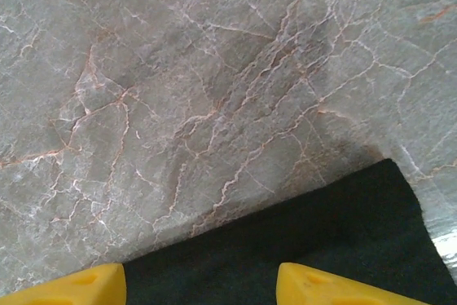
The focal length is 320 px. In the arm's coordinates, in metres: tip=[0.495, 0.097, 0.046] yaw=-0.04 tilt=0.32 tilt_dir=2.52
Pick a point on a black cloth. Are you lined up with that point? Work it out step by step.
Black cloth: pixel (202, 291)
Where the gripper would land: (217, 239)
Offset right in the picture: about -0.005 m
Offset up in the picture: about -0.021 m
Picture right, in the arm's axes = (cos(yaw), sin(yaw)) = (cos(-0.04), sin(-0.04)) = (0.999, -0.040)
Picture up, in the arm's axes = (-sin(yaw), cos(yaw)) = (0.040, 0.999)
Move = offset right * picture right + offset up * picture up = -0.005 * (0.999, -0.040) + (-0.021) * (0.040, 0.999) = (-0.006, -0.021) m
New position = tip + move = (0.495, 0.097) + (-0.006, -0.021) = (0.489, 0.076) m
Distance to move = sqrt((-0.006)^2 + (-0.021)^2) = 0.022 m
Lined up (within 0.02 m)? 0.022 >= 0.02, so no
